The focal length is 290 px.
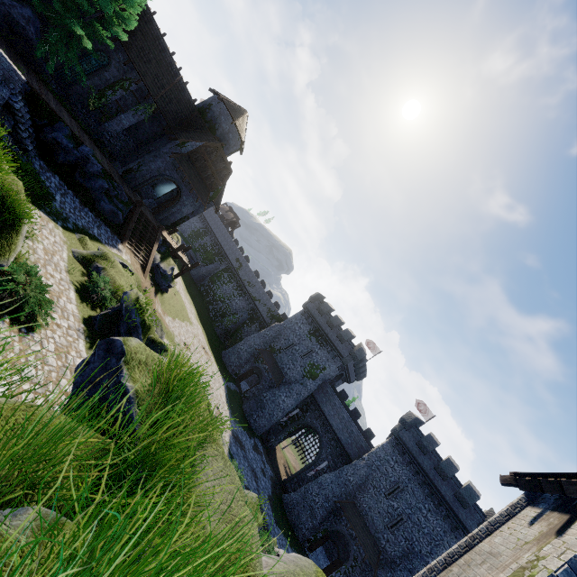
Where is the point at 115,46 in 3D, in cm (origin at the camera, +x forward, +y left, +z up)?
(2136, 1278, 1792)

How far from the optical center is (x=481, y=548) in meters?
7.71

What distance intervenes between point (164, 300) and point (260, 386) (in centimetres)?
1719

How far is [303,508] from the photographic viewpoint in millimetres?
29609

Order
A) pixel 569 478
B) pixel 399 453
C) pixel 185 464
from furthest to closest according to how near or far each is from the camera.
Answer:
pixel 399 453 > pixel 569 478 > pixel 185 464

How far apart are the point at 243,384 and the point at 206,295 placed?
17901 mm

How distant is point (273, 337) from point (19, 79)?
3435 centimetres

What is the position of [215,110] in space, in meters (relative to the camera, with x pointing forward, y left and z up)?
(28.75, 7.23, 17.74)

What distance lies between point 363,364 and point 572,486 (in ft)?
118

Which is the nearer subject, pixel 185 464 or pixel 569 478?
pixel 185 464

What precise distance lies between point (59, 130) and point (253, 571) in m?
24.5

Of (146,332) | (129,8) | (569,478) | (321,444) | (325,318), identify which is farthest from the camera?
(325,318)

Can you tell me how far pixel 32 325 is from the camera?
334 inches

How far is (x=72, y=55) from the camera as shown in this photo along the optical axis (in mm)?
18875

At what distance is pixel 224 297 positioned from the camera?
51.8m

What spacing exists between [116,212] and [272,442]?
3295cm

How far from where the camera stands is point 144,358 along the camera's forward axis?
13.1 ft

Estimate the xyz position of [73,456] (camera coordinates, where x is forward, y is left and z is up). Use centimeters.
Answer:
(238, 177, -139)

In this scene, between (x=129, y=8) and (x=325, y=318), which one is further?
(x=325, y=318)

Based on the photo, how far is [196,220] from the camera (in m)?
65.2

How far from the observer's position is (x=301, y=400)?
3772 cm

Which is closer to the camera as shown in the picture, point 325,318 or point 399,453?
point 399,453

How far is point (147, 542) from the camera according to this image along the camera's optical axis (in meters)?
1.60
